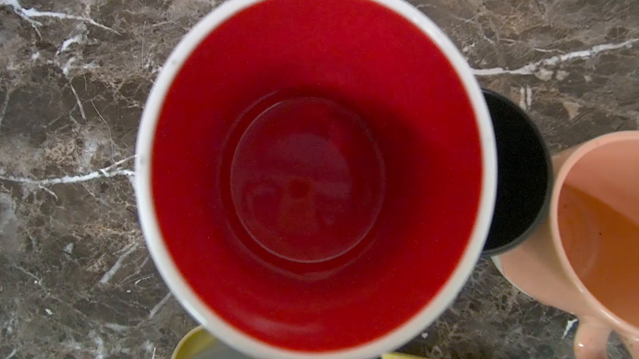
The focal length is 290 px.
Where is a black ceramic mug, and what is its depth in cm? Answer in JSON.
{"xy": [525, 164], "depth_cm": 15.8}
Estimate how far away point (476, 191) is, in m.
0.07
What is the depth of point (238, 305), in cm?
7.3
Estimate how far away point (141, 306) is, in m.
0.24
